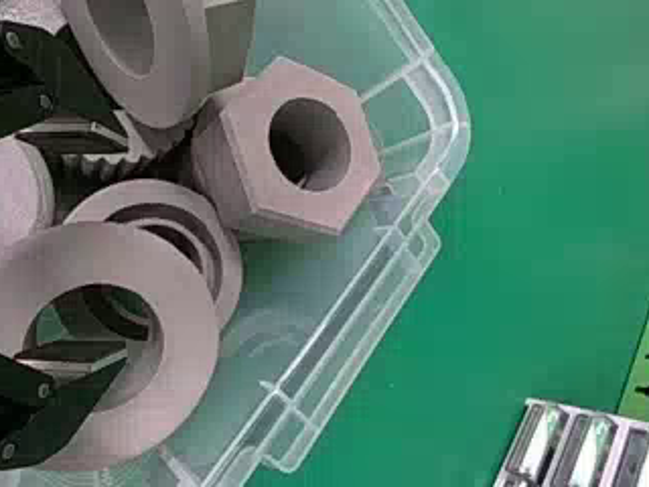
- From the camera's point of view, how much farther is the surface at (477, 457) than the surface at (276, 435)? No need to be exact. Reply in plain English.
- In this image, the surface at (477, 457) is behind the surface at (276, 435) by roughly 24 centimetres.
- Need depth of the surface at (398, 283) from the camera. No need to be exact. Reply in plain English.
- The surface at (398, 283) sits 21 centimetres from the camera.
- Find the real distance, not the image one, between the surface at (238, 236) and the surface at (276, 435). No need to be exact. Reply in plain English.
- The distance from the surface at (238, 236) to the surface at (276, 435) is 14 centimetres.
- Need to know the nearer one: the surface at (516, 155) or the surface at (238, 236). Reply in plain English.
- Between the surface at (516, 155) and the surface at (238, 236), the one that comes first in depth is the surface at (238, 236).
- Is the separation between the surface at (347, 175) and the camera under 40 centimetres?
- Yes.
